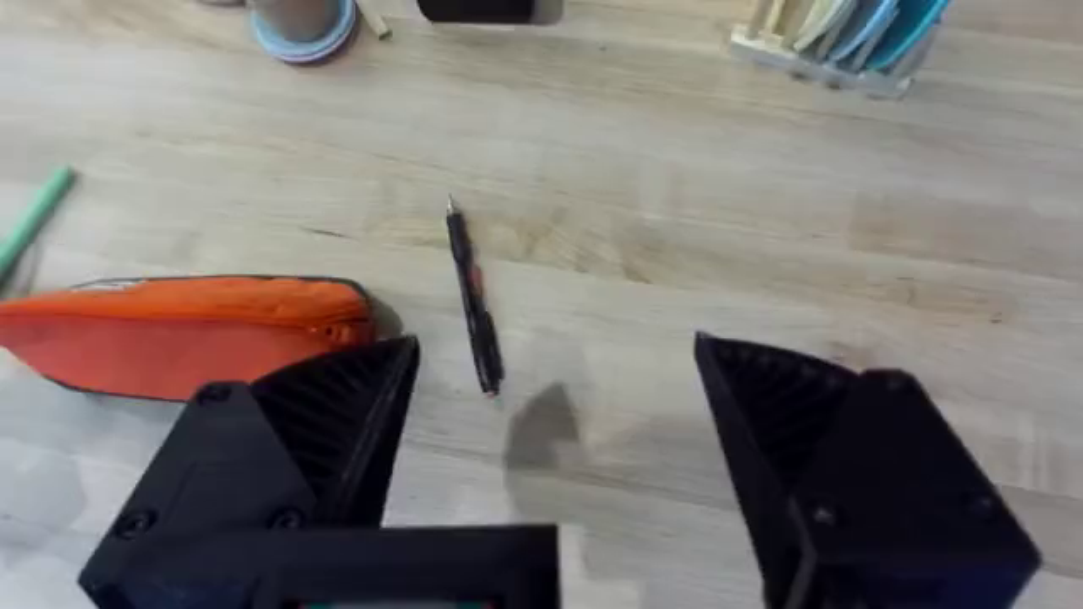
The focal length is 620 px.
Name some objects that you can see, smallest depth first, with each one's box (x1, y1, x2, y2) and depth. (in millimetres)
orange pencil case: [0, 276, 376, 401], 356 mm
dish rack: [729, 0, 948, 100], 405 mm
black pen: [447, 195, 504, 398], 410 mm
small wooden stick: [890, 24, 939, 78], 435 mm
green marker: [0, 166, 76, 279], 466 mm

